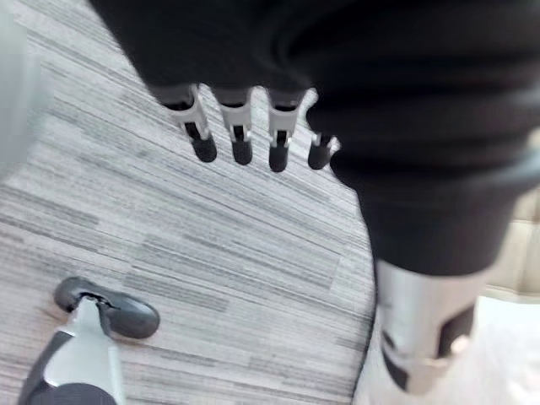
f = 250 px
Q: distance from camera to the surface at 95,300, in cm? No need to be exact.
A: 47
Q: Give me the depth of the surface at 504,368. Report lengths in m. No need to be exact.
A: 0.47
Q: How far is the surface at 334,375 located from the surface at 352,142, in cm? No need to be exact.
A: 84
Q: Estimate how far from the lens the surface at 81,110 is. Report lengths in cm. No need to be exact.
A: 51
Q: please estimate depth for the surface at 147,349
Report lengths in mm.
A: 541
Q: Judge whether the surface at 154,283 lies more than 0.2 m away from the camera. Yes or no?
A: yes
